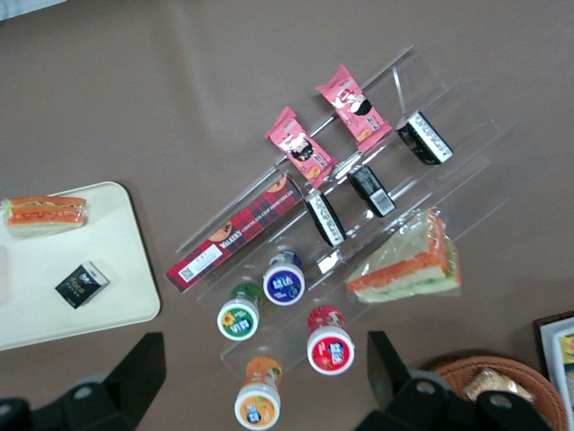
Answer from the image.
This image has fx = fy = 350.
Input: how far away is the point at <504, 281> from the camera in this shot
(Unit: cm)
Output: 61.4 centimeters, roughly.
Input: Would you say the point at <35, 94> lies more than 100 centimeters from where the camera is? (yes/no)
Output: no
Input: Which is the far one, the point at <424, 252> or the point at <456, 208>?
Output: That's the point at <456, 208>.
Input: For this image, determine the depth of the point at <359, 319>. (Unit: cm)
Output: 63.6 centimeters.
